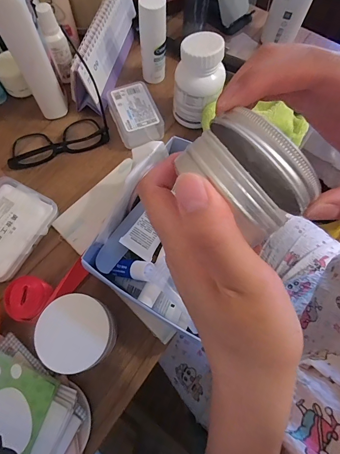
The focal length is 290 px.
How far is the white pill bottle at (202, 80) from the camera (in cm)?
38.1
